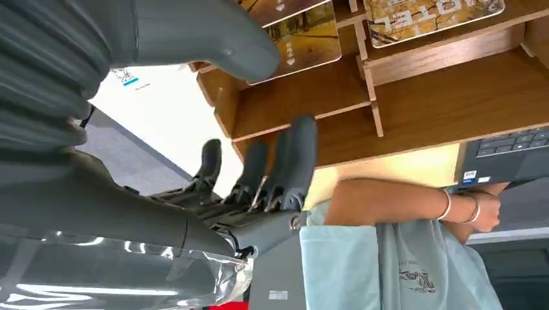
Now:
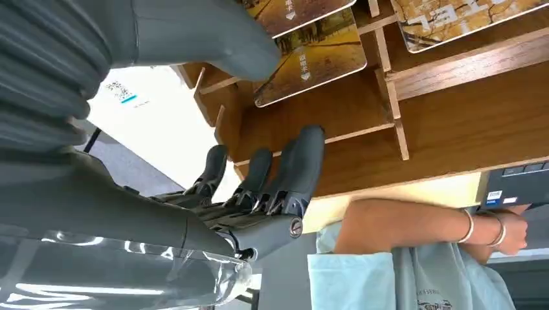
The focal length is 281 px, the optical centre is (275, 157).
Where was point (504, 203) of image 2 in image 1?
[479, 182]
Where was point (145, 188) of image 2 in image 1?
[138, 172]
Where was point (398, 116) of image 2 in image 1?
[374, 98]
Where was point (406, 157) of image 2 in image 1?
[381, 134]
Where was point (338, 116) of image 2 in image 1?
[323, 98]
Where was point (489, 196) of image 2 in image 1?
[465, 175]
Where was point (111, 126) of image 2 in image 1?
[112, 108]
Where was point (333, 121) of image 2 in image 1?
[319, 102]
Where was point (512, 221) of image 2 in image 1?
[486, 200]
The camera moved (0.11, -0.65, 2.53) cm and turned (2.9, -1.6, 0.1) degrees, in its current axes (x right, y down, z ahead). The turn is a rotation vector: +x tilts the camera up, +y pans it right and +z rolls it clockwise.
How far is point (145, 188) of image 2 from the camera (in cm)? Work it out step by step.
Match in image 1: (138, 172)
Lens distortion: small
Without the rotation = (138, 172) rotated by (-2.9, 1.6, -0.1) degrees = (147, 186)
Shift in x = 147 − 145 = 2 px, too small to triangulate
Depth by eye ≈ 180.5 cm
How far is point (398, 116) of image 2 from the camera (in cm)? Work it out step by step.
Match in image 1: (374, 98)
Lens distortion: small
Without the rotation = (374, 98) rotated by (-2.9, 1.6, -0.1) degrees = (382, 112)
Shift in x = 382 − 398 = -16 px
Pixels from centre = 382 − 275 = 107 px
Depth = (focal length × move right − pixels from centre × move ahead) / shift = (281 × 0.11 − 107 × 2.53) / (-16) = (30.91 − 270.71) / (-16) = -239.8 / (-16) = 15.0 cm
